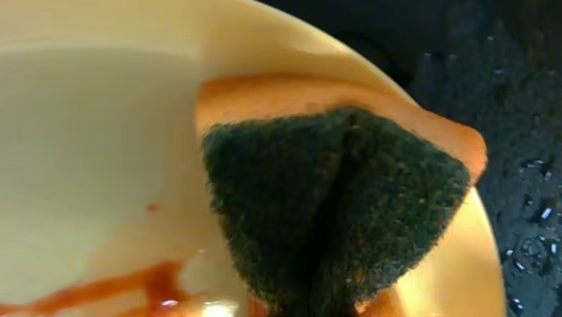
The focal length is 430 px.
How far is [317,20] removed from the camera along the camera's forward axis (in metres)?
0.104

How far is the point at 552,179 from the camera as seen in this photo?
0.456 feet

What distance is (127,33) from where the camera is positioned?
81 millimetres

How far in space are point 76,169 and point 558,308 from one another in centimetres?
16.6

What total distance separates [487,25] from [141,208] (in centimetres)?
10.5

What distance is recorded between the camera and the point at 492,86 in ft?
0.409

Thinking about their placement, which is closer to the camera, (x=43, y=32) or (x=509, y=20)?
(x=43, y=32)

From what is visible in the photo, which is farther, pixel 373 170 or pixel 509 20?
pixel 509 20

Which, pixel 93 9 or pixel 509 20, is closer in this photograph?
pixel 93 9

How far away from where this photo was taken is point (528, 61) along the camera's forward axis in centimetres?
12.8

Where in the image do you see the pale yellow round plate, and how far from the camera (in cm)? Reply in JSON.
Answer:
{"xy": [41, 127], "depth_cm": 8.2}

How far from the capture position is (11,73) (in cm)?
7.9

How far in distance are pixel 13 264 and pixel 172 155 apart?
0.036 meters

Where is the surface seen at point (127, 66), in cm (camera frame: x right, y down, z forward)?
(-2.9, -1.7, 8.3)

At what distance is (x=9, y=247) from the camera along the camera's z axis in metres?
0.084

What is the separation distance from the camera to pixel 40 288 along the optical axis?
0.087 meters

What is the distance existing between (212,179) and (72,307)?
0.040 m

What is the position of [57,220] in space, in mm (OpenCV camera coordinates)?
(-43, 12, 86)
